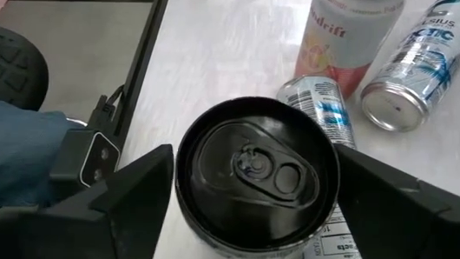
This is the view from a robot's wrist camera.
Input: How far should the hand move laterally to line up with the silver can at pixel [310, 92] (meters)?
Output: right 0.056 m
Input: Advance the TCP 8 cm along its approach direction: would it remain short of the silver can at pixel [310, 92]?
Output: yes
